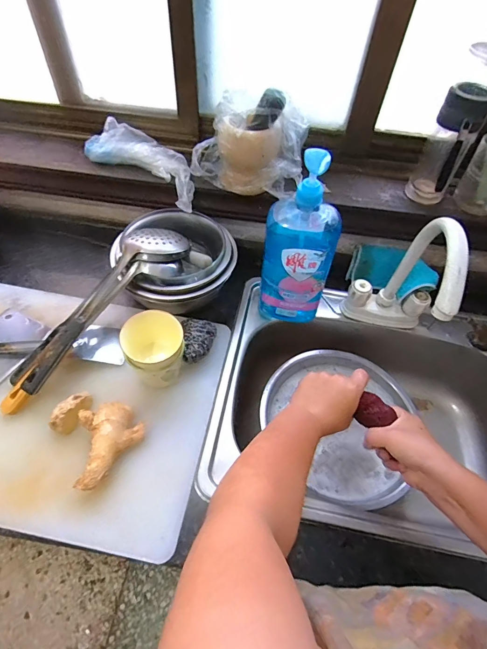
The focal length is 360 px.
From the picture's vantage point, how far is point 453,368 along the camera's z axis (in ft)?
2.206

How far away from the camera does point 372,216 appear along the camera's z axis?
0.661m

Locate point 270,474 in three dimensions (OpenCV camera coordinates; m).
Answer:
(0.024, 0.130, 0.312)

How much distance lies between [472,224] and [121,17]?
702 millimetres

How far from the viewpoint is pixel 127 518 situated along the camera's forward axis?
17.76 inches

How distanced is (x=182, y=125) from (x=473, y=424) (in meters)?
0.788

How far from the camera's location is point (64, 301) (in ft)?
2.135

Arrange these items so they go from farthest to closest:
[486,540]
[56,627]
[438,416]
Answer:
1. [56,627]
2. [438,416]
3. [486,540]

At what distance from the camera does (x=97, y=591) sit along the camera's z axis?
103.0cm

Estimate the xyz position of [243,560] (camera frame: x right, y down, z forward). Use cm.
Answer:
(0.0, 13.8, 21.0)

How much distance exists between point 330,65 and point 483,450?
28.96 inches

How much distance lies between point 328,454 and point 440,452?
0.793ft

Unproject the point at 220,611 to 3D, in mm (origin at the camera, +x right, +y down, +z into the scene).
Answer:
(-11, 142, 178)

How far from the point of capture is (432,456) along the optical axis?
387 mm

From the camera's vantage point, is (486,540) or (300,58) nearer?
(486,540)

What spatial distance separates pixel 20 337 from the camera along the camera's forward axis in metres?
0.579

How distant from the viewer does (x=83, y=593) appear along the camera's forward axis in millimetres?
1024

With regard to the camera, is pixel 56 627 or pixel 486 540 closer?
pixel 486 540

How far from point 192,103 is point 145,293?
36.7 centimetres

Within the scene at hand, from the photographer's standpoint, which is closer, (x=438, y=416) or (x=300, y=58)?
(x=300, y=58)

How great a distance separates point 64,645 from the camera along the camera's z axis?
957mm

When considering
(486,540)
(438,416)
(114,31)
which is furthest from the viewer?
(438,416)

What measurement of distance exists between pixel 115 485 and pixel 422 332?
22.69 inches
